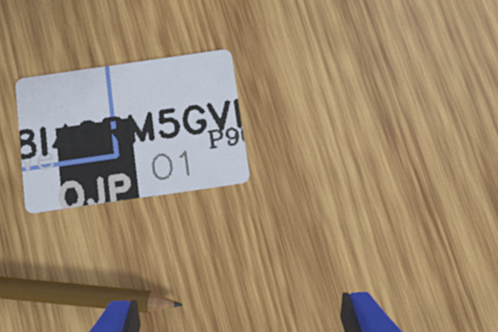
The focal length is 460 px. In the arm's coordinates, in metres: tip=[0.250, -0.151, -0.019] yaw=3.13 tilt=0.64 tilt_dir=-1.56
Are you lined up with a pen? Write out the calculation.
Pen: pixel (52, 292)
Where the gripper would land if lowered vertically: (242, 286)
Offset right in the image ~ -0.067 m
Offset up in the image ~ 0.000 m
Image right, in the arm's axes = (cos(yaw), sin(yaw)) = (cos(3.13), sin(3.13)) = (-1.000, 0.012)
Image up, in the arm's axes = (-sin(yaw), cos(yaw)) = (-0.012, -1.000)
Move = offset right * image right + offset up * image up = -0.067 * (-1.000, 0.012) + 0.000 * (-0.012, -1.000) = (0.067, -0.001) m
New position = tip + move = (0.250, -0.151) + (0.067, -0.001) = (0.317, -0.152) m
Distance to move = sqrt(0.067**2 + (-0.001)**2) = 0.067 m
Lined up (within 0.02 m)? 0.067 >= 0.02, so no
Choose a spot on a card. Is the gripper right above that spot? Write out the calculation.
Card: pixel (130, 131)
Where the gripper would land if lowered vertically: (242, 286)
Offset right in the image ~ -0.041 m
Offset up in the image ~ 0.061 m
Image right, in the arm's axes = (cos(yaw), sin(yaw)) = (cos(3.13), sin(3.13)) = (-1.000, 0.012)
Image up, in the arm's axes = (-sin(yaw), cos(yaw)) = (-0.012, -1.000)
Move = offset right * image right + offset up * image up = -0.041 * (-1.000, 0.012) + 0.061 * (-0.012, -1.000) = (0.040, -0.061) m
New position = tip + move = (0.250, -0.151) + (0.040, -0.061) = (0.290, -0.212) m
Distance to move = sqrt(0.040**2 + (-0.061)**2) = 0.073 m
Lined up (within 0.02 m)? 0.073 >= 0.02, so no
